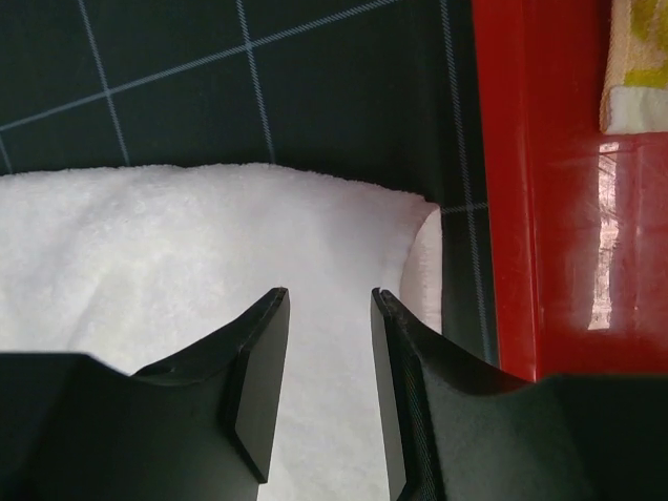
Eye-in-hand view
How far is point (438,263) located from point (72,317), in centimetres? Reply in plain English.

26.5 centimetres or so.

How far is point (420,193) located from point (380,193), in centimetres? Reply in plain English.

2.1 centimetres or so.

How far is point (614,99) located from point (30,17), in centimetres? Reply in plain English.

33.6 centimetres or so.

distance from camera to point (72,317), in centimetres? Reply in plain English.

I'd estimate 30.2 centimetres.

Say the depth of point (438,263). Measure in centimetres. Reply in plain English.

Around 22.5 centimetres.

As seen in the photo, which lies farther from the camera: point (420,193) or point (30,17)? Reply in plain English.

Point (30,17) is farther.

